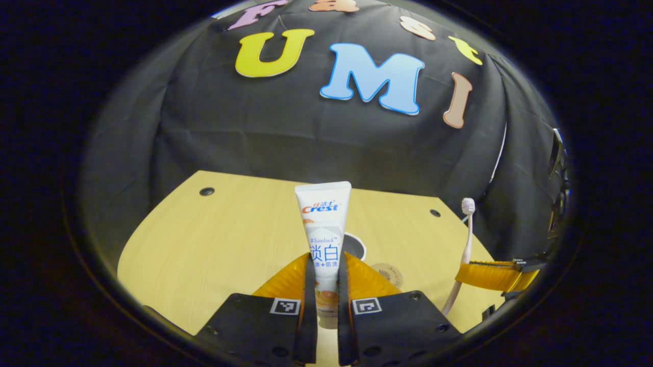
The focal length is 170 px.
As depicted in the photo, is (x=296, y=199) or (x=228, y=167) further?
(x=228, y=167)

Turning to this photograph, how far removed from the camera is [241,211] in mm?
425

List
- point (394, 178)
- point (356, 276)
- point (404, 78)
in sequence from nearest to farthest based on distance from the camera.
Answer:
1. point (356, 276)
2. point (404, 78)
3. point (394, 178)

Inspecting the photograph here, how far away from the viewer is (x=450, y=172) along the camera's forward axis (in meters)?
0.674

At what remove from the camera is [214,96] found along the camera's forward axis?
487 mm

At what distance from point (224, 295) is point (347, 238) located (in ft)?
0.930

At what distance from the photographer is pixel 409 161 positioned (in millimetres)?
701

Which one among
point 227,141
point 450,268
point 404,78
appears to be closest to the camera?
point 450,268

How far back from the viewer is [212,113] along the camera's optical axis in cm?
52.9

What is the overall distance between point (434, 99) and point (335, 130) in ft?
1.669

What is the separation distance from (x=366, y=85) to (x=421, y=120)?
0.300 metres

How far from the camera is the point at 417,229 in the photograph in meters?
0.495

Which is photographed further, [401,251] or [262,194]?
[262,194]

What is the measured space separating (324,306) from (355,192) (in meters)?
0.594

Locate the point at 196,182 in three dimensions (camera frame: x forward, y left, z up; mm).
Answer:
(513, 530, 25)

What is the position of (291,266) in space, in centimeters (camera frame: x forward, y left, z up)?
(10.9, 2.7, -6.8)

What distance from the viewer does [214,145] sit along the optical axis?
605 millimetres

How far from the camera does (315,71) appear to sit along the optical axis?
48.6 cm

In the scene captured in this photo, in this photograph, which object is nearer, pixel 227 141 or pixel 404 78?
pixel 404 78

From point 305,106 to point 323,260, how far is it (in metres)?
0.629

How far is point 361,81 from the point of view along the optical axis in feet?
1.680

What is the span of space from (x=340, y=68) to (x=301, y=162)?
0.491 m

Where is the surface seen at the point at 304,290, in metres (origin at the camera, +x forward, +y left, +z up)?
(0.078, 0.013, -0.069)
